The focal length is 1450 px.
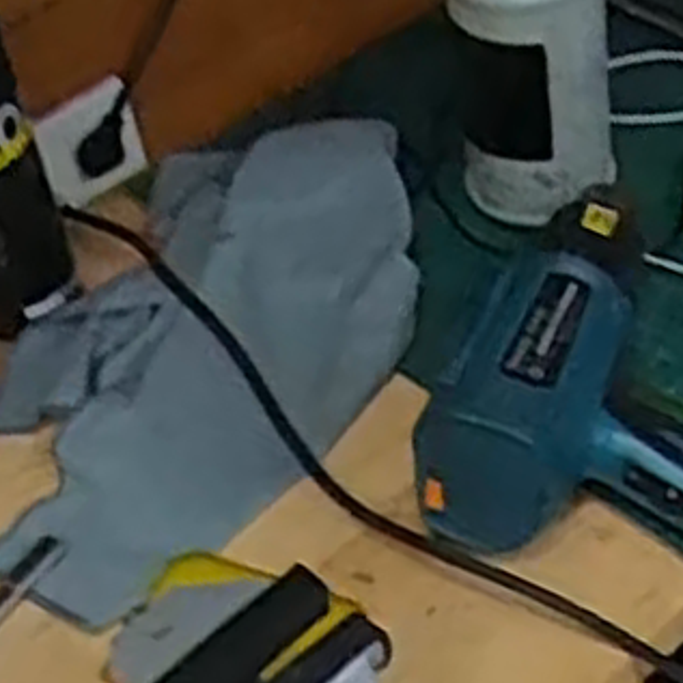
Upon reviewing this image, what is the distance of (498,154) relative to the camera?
0.792 meters

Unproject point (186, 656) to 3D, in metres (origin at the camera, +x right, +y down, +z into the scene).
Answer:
(-0.048, 0.099, 0.462)

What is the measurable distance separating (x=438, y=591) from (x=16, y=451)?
0.754 feet

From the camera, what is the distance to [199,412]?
2.400 feet

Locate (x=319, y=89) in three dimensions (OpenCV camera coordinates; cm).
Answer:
(-1.3, -16.3, 95.0)

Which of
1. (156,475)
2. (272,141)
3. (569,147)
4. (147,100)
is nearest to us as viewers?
(156,475)

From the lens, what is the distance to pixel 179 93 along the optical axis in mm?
977

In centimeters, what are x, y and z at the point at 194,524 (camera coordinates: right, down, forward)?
(-6.8, 8.5, 68.5)

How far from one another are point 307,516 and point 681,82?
400mm

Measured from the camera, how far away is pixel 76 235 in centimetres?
85.9

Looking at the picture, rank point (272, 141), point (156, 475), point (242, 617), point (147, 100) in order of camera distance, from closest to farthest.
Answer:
1. point (242, 617)
2. point (156, 475)
3. point (272, 141)
4. point (147, 100)

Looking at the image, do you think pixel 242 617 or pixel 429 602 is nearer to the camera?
pixel 242 617

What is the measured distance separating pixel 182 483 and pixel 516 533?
0.549 feet

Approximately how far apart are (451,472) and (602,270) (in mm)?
138

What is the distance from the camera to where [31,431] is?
74.6cm

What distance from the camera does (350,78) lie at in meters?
0.940

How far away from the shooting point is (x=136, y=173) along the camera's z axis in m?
0.943

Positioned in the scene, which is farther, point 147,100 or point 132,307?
point 147,100

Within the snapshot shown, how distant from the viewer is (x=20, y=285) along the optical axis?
2.609ft

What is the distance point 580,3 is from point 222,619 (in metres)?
0.405

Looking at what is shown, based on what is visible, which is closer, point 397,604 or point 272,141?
point 397,604

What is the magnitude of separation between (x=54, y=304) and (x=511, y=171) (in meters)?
0.260

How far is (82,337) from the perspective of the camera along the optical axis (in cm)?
79.0
